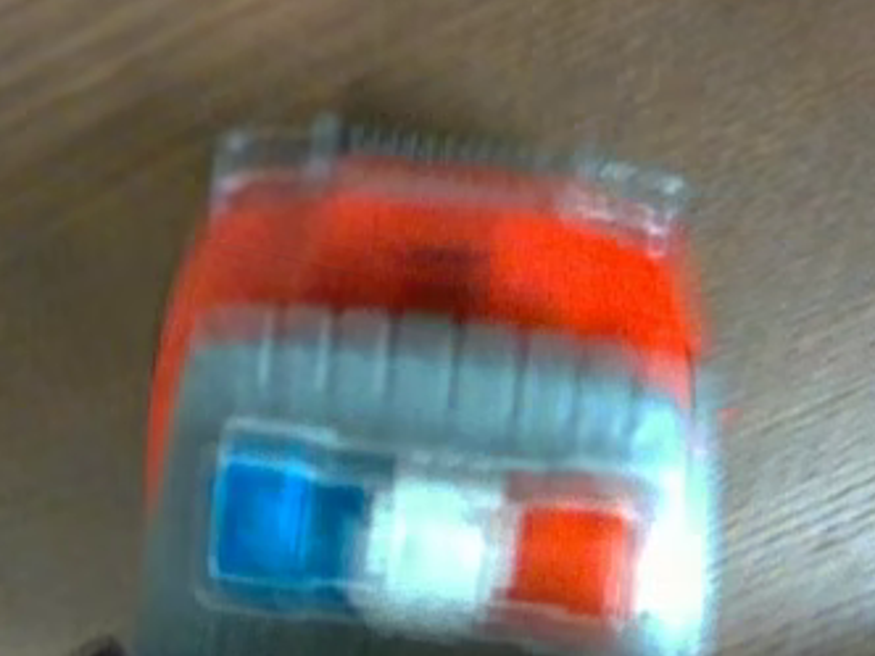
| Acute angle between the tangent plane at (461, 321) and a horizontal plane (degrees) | 42 degrees |
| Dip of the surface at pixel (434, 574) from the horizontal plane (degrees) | 6 degrees |
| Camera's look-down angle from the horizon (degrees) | 87 degrees |
